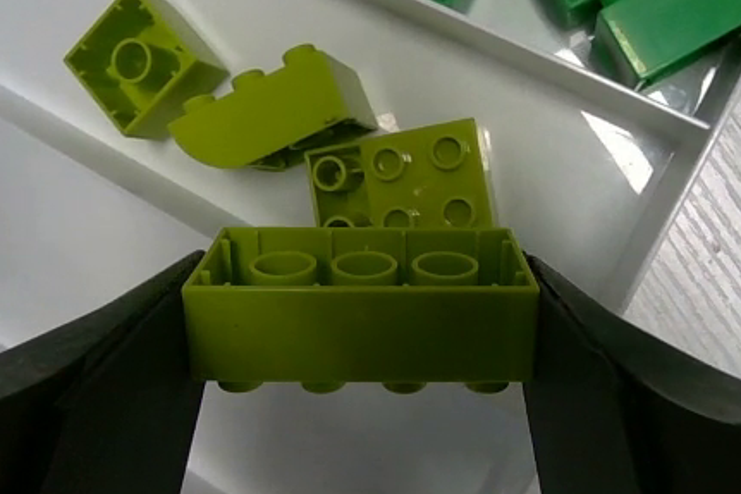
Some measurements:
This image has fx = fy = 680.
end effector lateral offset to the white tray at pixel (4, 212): 129 millimeters left
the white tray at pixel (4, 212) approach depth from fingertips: 59 millimeters
